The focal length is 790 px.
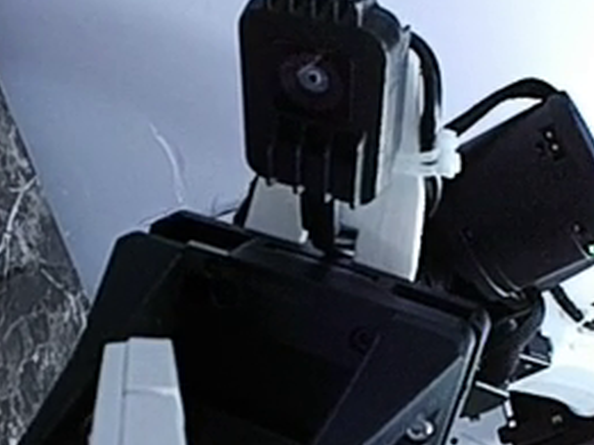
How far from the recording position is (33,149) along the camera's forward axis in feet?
2.389

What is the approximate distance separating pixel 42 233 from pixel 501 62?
45.3 cm

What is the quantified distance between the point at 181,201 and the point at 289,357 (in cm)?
56.9

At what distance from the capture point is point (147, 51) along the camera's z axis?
2.326ft

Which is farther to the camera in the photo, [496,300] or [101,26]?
[101,26]

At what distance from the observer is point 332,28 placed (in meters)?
0.173

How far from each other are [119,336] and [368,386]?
0.060m

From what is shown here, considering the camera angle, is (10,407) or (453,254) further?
(10,407)

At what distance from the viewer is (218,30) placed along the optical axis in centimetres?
70.9

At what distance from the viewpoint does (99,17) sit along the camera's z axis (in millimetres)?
692

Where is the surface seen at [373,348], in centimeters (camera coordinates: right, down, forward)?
(1.8, 2.9, 18.4)

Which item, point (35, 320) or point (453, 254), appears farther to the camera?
point (35, 320)

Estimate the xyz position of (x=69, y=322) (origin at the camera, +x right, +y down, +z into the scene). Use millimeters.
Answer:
(-197, 86, 656)

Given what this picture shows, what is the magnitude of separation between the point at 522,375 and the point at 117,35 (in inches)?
19.74

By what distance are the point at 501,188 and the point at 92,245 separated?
58.7 cm

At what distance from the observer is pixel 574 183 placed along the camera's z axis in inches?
9.68

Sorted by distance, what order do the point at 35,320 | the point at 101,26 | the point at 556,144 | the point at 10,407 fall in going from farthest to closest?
the point at 101,26 → the point at 35,320 → the point at 10,407 → the point at 556,144

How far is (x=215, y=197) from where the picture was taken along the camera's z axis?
767mm

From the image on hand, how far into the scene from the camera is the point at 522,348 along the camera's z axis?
0.326 metres

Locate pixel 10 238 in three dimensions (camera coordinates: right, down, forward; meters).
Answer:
(-0.222, 0.010, 0.583)

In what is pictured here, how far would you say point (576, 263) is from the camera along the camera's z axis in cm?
25.6

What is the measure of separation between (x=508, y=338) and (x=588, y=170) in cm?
9.5

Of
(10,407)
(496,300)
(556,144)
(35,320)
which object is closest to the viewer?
(556,144)
